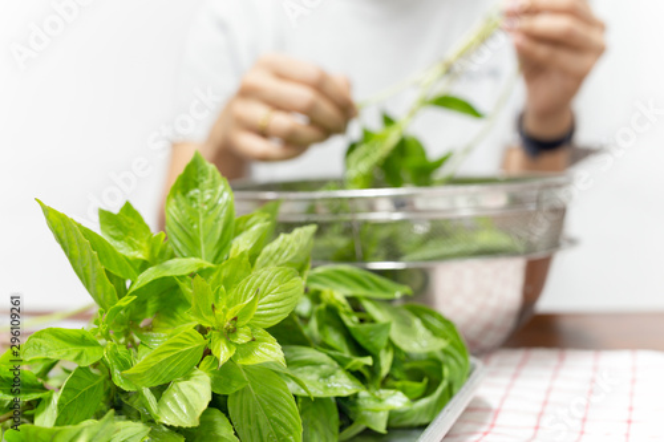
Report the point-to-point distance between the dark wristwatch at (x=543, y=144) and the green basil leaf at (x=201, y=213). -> Around 62.9 centimeters, point to point.
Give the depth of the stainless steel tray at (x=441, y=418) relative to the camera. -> Roughly 56.4 centimeters from the viewpoint.
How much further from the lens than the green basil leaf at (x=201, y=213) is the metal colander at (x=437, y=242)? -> That's about 14.6 centimeters.
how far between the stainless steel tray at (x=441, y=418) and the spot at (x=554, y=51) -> Just about 40.7 centimeters.
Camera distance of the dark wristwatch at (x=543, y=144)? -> 111.9 centimeters.
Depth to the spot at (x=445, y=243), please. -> Somewhere near 71.9 centimeters.
